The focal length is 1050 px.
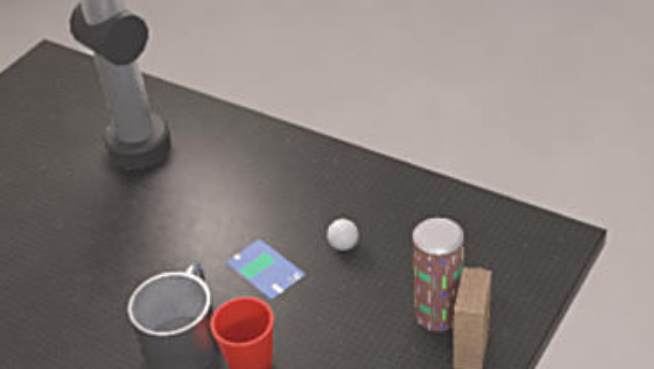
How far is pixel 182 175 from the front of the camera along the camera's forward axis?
1407mm

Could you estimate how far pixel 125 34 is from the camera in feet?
4.235

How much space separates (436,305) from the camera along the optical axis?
1146 mm

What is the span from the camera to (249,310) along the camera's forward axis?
3.753 feet

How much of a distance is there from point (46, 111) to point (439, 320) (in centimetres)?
69.9

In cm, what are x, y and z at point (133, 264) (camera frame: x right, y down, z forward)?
(-23.8, 9.9, 129.3)

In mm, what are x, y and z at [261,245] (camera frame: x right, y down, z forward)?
(-81, 76, 1299)

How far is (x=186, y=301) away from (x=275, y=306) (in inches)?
4.10

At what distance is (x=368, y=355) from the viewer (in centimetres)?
116.3

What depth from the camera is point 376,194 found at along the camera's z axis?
1351mm

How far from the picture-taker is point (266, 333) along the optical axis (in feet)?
3.603

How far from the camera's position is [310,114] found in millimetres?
2609

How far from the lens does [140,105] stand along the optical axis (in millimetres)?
1380

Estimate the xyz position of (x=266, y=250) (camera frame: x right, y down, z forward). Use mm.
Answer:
(-74, 82, 1292)
